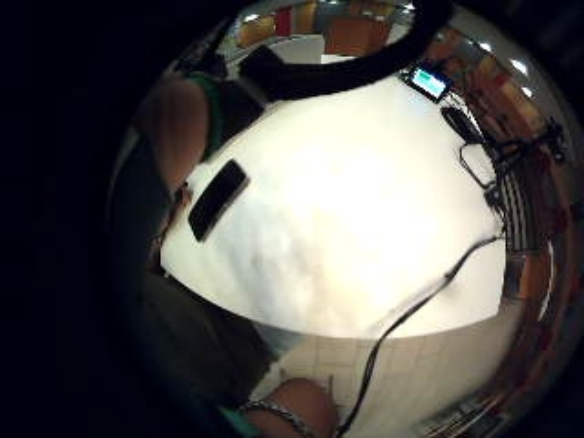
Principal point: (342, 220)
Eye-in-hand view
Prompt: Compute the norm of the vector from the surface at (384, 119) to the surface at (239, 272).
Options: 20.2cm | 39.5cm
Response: 39.5cm

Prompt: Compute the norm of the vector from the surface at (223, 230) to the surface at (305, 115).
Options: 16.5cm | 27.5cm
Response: 27.5cm

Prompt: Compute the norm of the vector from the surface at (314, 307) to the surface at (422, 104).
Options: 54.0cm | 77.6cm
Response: 54.0cm

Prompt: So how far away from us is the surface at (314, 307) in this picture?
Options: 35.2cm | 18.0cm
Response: 18.0cm

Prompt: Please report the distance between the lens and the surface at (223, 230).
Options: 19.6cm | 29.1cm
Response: 19.6cm

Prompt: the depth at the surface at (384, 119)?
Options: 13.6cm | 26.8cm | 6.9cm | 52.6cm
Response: 26.8cm

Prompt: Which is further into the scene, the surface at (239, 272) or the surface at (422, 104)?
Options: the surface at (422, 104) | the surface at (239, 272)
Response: the surface at (422, 104)

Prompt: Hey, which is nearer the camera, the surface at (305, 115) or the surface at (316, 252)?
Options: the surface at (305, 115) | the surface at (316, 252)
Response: the surface at (316, 252)

